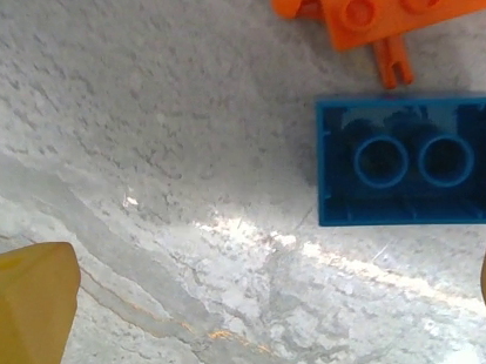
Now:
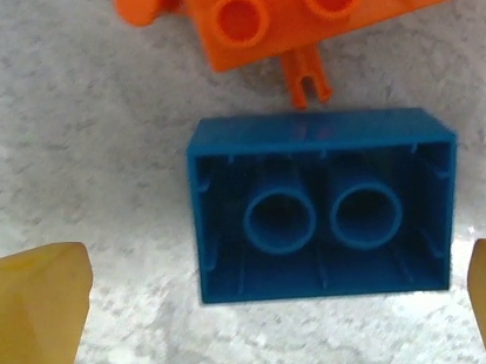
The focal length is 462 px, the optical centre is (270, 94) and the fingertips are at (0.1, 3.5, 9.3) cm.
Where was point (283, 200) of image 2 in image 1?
[383, 146]
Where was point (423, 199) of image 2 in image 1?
out of view
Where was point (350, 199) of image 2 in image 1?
[433, 146]
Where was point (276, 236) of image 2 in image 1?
[376, 176]
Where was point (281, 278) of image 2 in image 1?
[379, 213]
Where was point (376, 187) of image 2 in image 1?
[453, 138]
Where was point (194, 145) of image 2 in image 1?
[320, 100]
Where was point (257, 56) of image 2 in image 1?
[369, 39]
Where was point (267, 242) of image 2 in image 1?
[370, 179]
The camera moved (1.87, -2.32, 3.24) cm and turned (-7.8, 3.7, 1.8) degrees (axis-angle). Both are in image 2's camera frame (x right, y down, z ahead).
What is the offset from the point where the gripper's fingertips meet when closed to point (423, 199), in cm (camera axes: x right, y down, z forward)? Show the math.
In image 1: out of view, so can't triangulate
Estimated depth ≈ 9.1 cm
Right of the camera = (x − centre x) × depth ÷ focal length = (423 − 270) × 9.1 ÷ 462 = 3.0 cm
Down from the camera = (y − centre y) × depth ÷ focal length = (199 − 94) × 9.1 ÷ 462 = 2.1 cm
Offset = (right, down, depth) − fingertips = (3.0, 2.1, 9.1) − (0.1, 3.5, 9.3) = (2.9, -1.4, -0.2) cm
Between the fingers? maybe
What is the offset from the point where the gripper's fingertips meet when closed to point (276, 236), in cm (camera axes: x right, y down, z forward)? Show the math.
In image 1: (376, 176)
Lens distortion: small
With the camera's turn undone = (376, 176) rotated by (7.8, -3.7, -1.8) degrees = (345, 109)
Parallax in y = 109 − 236 = -127 px
Pixels from centre = 109 − 94 = 15 px
Depth = (focal length × move down − pixels from centre × move ahead) ÷ parallax = (462 × (-2.32) − 15 × 3.24) ÷ (-127) = (-1071.84 − 48.6) ÷ (-127) = -1120.44 ÷ (-127) = 8.8 cm
Right of the camera = (x − centre x) × depth ÷ focal length = (276 − 270) × 8.8 ÷ 462 = 0.1 cm
Down from the camera = (y − centre y) × depth ÷ focal length = (236 − 94) × 8.8 ÷ 462 = 2.7 cm
Offset = (right, down, depth) − fingertips = (0.1, 2.7, 8.8) − (0.1, 3.5, 9.3) = (0.0, -0.8, -0.5) cm
Between the fingers? yes
